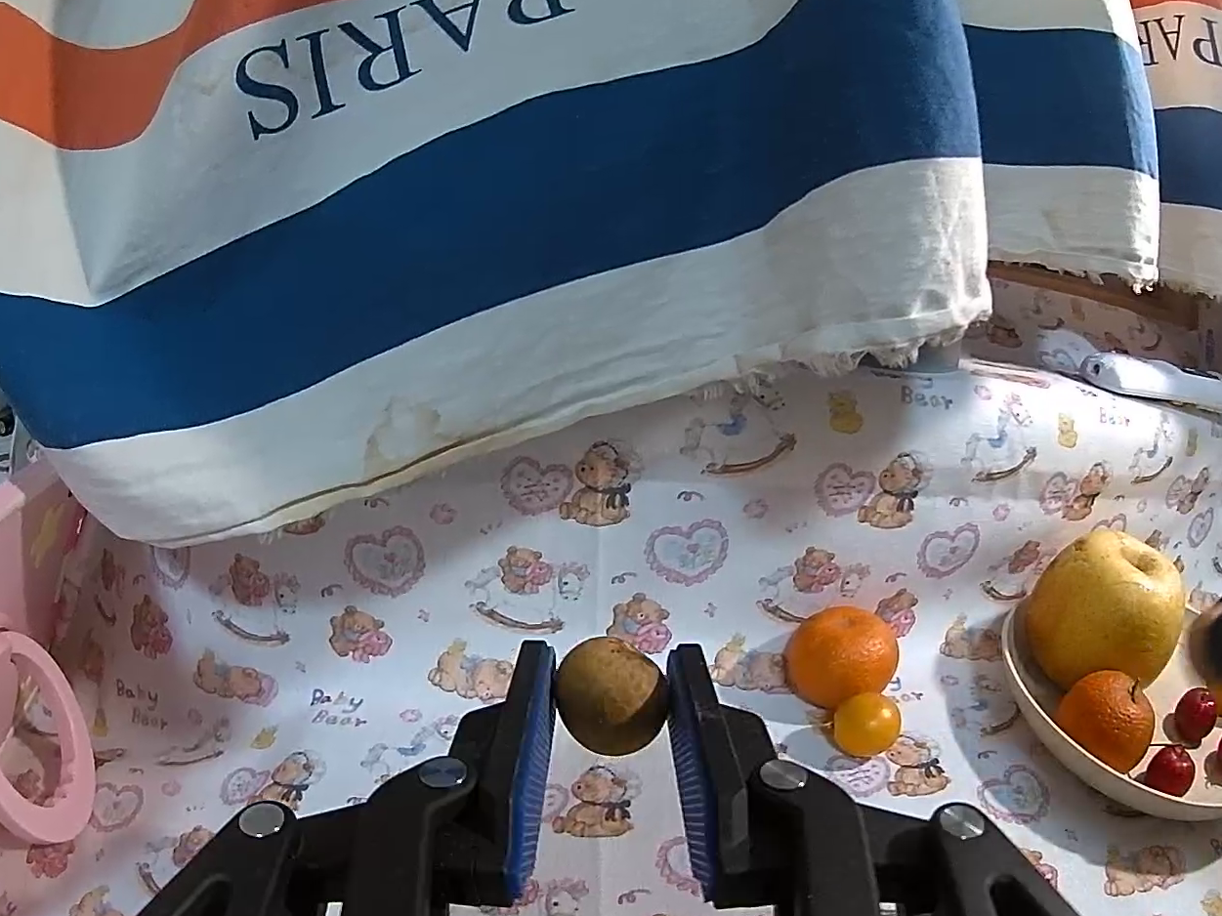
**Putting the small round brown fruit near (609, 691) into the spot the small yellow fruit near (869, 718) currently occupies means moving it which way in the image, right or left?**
right

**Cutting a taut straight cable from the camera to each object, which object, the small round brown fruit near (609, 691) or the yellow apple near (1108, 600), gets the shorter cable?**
the small round brown fruit

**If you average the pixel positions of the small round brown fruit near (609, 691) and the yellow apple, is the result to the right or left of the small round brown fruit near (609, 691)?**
right

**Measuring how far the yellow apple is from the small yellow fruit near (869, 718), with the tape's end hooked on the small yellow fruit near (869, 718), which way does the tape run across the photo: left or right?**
right

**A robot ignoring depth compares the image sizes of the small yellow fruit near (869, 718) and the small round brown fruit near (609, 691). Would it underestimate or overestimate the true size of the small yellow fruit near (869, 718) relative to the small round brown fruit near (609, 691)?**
underestimate

